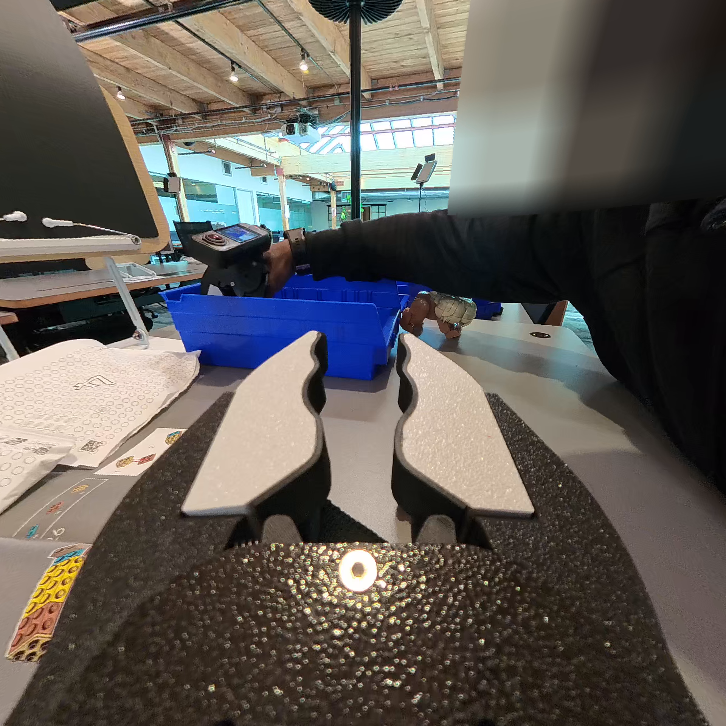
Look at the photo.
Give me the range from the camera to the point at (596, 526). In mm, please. 59 mm
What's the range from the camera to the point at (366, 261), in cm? 47.6 cm
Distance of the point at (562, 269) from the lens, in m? 0.346 m
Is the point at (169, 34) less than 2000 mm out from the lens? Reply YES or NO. NO
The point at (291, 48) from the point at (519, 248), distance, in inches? 233.9 in
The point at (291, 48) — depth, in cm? 429.4 cm
